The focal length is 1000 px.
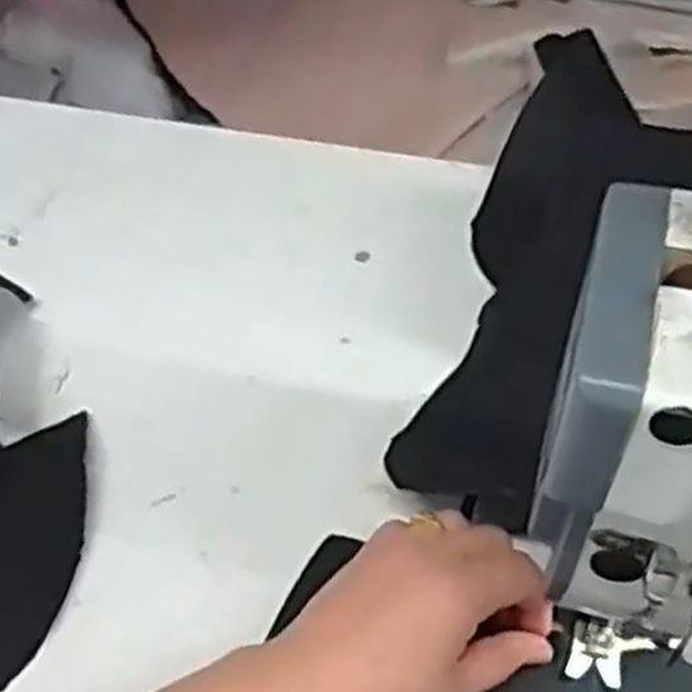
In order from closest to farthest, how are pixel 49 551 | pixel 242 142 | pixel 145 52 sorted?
pixel 49 551, pixel 242 142, pixel 145 52

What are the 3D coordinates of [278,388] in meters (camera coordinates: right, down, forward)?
(-0.038, 0.025, 0.544)

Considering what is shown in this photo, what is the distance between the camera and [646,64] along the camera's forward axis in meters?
1.48

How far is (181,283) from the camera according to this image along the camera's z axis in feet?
1.98

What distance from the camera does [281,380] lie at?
0.55 m

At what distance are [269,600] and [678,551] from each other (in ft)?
0.69

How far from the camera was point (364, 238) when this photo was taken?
62.1cm

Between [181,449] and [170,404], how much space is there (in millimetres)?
34

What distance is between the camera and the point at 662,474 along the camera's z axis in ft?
0.88

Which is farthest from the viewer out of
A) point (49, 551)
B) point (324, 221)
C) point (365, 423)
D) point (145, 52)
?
point (145, 52)

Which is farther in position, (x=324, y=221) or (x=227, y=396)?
(x=324, y=221)

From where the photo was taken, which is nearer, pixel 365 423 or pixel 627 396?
pixel 627 396

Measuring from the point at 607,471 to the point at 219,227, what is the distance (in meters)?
0.41

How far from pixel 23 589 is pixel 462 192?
1.184ft

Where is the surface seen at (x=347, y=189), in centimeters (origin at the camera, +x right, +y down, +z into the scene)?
(-0.1, -9.7, 64.8)

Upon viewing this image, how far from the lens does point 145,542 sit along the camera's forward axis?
0.47 meters

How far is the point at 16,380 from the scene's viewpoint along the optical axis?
53.5 centimetres

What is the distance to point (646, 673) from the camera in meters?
0.43

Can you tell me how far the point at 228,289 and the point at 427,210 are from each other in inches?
5.25

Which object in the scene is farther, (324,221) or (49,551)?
(324,221)

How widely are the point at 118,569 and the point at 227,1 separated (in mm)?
1540

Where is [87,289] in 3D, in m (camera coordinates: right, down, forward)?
(-0.158, -0.033, 0.599)

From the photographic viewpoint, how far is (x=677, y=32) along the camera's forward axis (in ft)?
4.79
